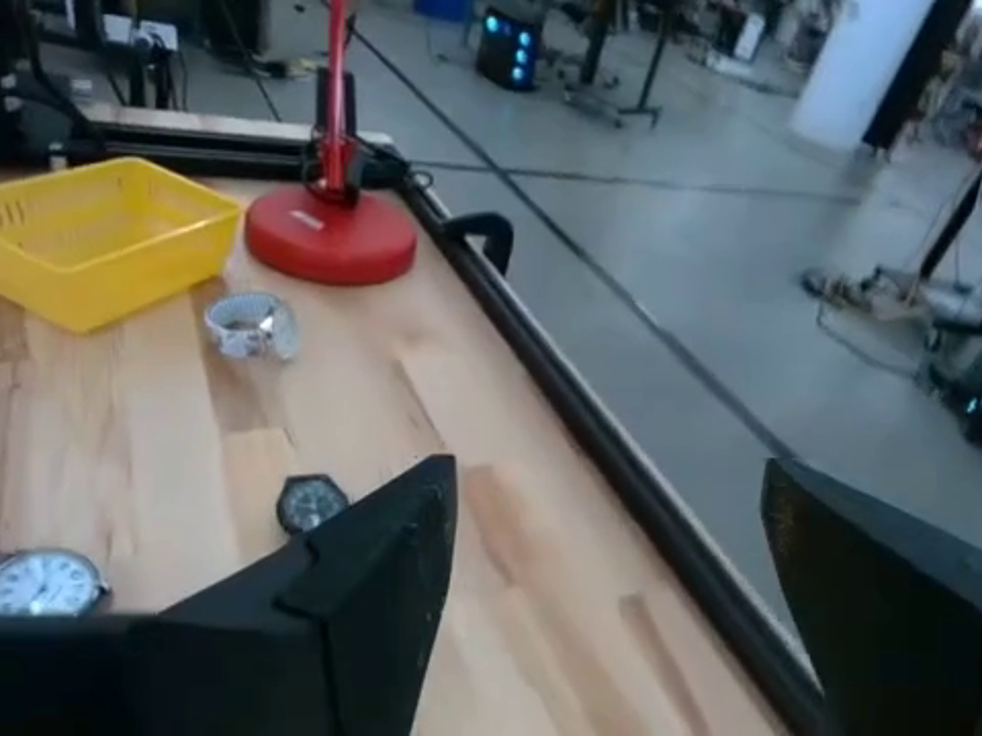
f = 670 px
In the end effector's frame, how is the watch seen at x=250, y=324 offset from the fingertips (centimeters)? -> Left: 22.4 centimeters; down: 7.9 centimeters; forward: 35.7 centimeters
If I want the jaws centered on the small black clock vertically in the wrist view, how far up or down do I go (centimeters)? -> Down: 13.2 centimeters
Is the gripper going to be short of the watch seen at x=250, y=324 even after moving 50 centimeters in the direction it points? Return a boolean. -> False
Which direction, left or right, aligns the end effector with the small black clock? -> Left
